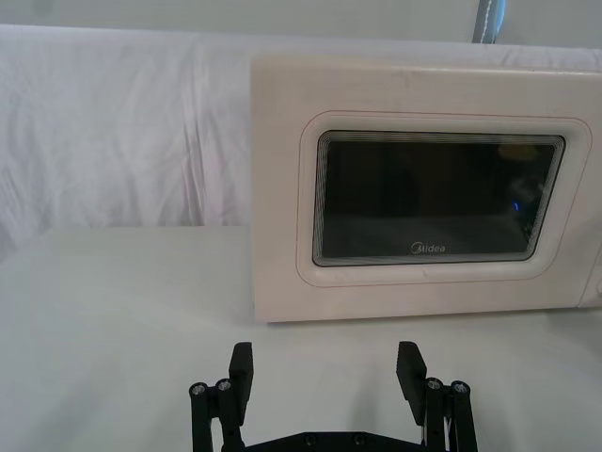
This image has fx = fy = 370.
Camera distance of the closed door at [423, 198]?

335 millimeters

Can you measure the closed door at [423, 198] to the spot at pixel [432, 288]?

95 millimeters

Does the spot at pixel [432, 288] appear closer to the camera than the spot at pixel [484, 86] in this picture? (yes/no)

no

Give me the direct distance from the spot at pixel [155, 348] to the spot at pixel [24, 435].

112 millimeters

Can you tell if the spot at pixel [24, 435] is closer to the camera than the spot at pixel [540, 185]? (yes/no)

yes

closest to cam between the spot at pixel [155, 348] and the spot at pixel [126, 98]?

the spot at pixel [155, 348]

Work out how far the spot at pixel [540, 185] is from the spot at pixel [317, 68].

234 millimeters

Range to the spot at pixel [317, 68]?

277 millimeters

